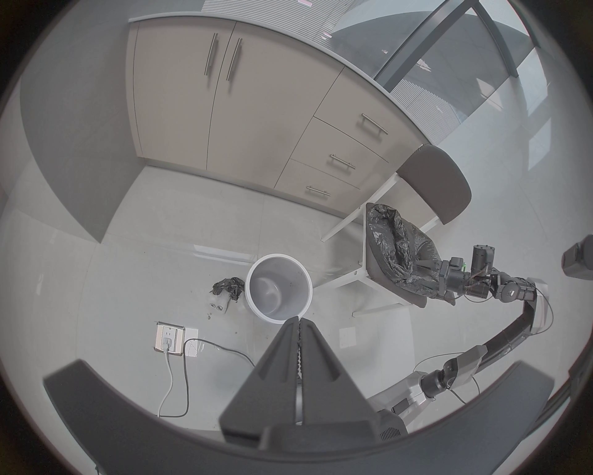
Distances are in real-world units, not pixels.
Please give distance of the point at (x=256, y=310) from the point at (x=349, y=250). 83.2 centimetres
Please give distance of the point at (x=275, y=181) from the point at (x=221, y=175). 30.8 centimetres
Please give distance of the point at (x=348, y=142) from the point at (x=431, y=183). 38.7 centimetres
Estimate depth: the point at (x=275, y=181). 82.3 centimetres
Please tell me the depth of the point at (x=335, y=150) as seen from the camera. 65.8 centimetres
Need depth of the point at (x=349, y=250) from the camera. 109.5 centimetres
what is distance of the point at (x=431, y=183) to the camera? 50.1 centimetres
